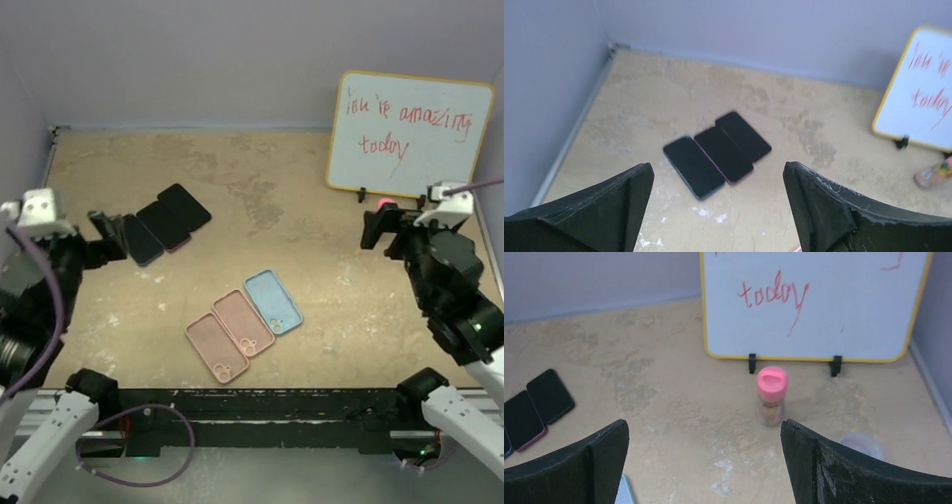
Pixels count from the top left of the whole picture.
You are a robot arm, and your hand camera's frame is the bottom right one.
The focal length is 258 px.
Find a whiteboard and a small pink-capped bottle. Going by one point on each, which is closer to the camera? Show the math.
Whiteboard: at (812, 305), depth: about 43.2 cm
Small pink-capped bottle: at (771, 396), depth: about 35.1 cm
Comparison: 35.1 < 43.2
Answer: small pink-capped bottle
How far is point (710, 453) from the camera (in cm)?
44.0
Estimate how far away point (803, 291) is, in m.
0.427
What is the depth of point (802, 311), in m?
0.440
